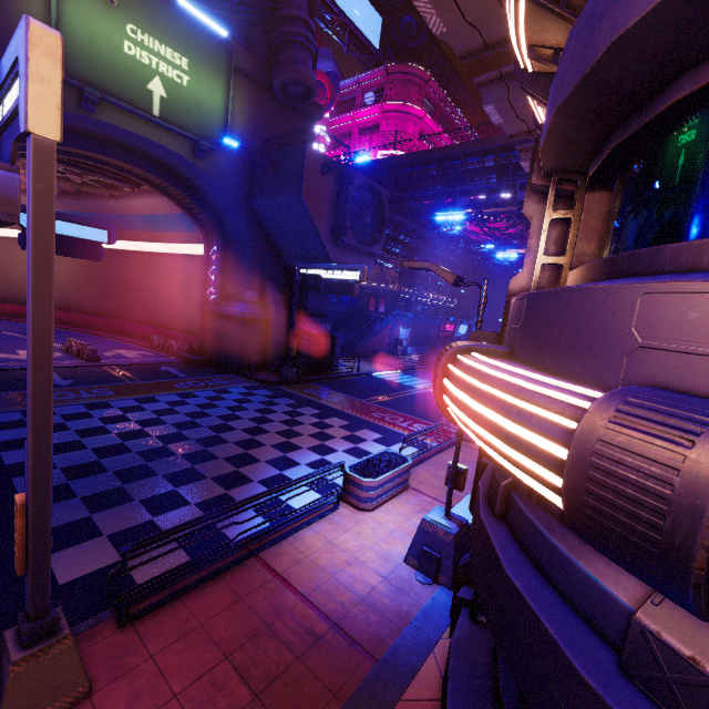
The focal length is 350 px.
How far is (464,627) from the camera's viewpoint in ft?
16.7

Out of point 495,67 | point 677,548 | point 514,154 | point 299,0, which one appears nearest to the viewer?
point 677,548

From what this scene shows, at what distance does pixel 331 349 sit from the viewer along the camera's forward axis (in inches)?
1048

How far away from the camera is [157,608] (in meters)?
5.55

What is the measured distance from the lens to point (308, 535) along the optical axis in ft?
25.4

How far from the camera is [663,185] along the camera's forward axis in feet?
9.11

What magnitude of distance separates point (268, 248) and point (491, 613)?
24031 millimetres

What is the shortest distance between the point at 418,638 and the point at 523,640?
3.71 metres

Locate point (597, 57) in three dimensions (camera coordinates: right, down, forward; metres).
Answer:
(1.79, -2.19, 2.61)

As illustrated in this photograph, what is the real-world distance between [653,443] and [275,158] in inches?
911

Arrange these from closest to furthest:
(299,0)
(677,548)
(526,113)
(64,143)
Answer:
(677,548)
(526,113)
(64,143)
(299,0)

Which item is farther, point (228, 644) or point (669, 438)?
point (228, 644)

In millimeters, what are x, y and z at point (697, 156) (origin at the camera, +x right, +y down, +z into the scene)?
(2422, -1397, 2504)

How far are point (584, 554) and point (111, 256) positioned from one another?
130ft

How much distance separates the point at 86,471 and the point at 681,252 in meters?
12.4

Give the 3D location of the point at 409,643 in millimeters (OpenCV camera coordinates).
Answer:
(848, 4461, 5480)

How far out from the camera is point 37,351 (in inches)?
143

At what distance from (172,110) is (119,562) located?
19937 millimetres

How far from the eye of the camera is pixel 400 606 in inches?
243

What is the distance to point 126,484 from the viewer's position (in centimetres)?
912

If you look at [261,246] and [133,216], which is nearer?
[261,246]

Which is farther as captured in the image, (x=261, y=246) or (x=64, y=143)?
(x=261, y=246)

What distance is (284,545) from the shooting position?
7324 mm
